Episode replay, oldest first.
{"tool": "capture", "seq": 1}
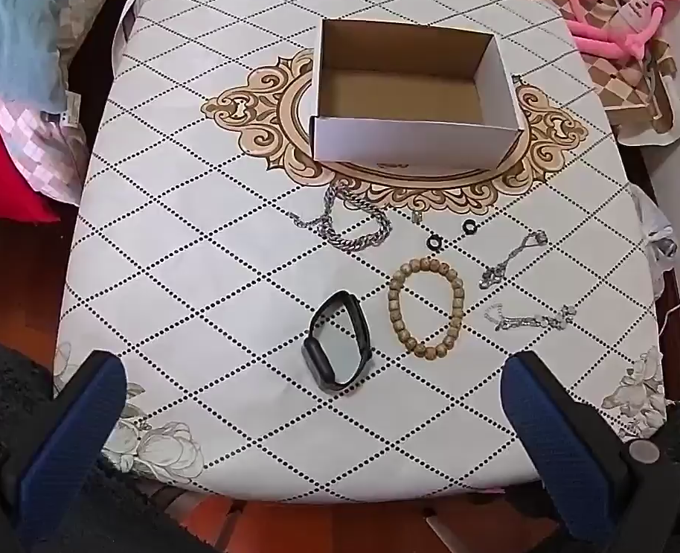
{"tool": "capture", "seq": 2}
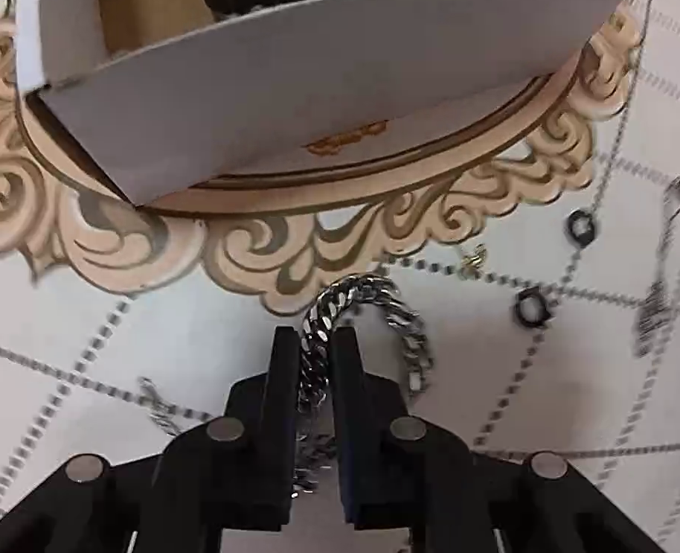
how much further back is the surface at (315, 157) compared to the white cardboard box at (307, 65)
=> ~49 mm.
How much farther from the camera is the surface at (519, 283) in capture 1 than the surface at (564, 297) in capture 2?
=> 241 mm.
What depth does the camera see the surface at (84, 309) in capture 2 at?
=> ~126 mm.
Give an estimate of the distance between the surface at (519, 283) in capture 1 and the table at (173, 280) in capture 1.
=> ~302 mm.
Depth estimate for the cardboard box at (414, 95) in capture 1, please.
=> ~436 mm.
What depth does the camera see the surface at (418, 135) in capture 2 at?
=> ~150 mm.
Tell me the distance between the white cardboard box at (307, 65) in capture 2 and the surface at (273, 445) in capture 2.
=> ~81 mm.
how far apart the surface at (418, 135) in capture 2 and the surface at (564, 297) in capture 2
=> ~77 mm.
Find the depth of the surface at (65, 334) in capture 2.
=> ~123 mm.
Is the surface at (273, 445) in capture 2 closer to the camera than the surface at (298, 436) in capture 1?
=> Yes.
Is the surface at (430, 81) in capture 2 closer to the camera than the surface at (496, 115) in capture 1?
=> Yes.
